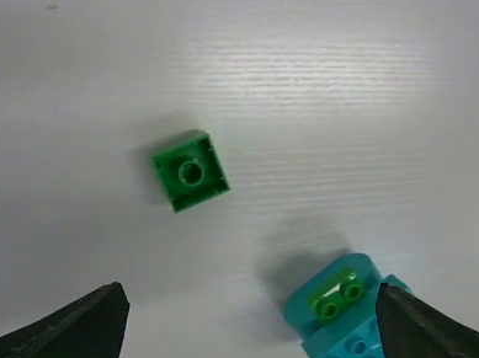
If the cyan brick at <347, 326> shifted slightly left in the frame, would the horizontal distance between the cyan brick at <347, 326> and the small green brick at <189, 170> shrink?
yes
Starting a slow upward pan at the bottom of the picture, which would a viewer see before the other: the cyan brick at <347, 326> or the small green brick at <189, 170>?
the cyan brick
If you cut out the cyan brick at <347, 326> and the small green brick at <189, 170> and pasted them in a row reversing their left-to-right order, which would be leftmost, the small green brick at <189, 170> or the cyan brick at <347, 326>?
the cyan brick
